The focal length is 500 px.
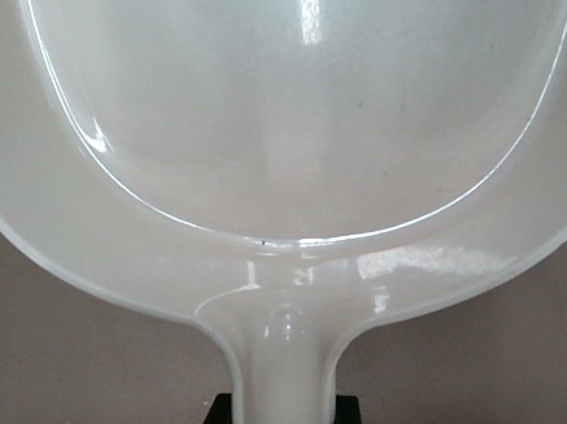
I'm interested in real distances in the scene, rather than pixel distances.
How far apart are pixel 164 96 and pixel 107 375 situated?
0.140m

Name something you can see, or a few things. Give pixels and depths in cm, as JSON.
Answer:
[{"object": "dustpan", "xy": [313, 131], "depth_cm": 18.2}]

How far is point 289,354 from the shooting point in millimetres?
141

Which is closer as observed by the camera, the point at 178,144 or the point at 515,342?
the point at 178,144

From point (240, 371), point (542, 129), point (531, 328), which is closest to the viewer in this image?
point (240, 371)

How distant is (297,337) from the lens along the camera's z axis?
0.143 metres

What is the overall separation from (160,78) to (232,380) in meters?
0.108

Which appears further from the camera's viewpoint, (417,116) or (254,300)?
(417,116)

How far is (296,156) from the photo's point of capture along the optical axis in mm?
184

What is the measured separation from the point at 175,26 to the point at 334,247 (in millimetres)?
94

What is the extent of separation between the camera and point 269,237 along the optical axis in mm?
184

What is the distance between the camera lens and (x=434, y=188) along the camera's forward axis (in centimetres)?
17.8

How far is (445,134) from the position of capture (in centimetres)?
17.8

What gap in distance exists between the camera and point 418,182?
0.587ft

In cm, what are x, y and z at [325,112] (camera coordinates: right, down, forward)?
(1.5, -3.5, 18.1)

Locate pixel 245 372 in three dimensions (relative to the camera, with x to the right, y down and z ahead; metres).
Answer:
(-0.011, 0.045, 0.140)

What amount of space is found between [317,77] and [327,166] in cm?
3.1

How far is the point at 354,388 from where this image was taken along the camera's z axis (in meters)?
0.241
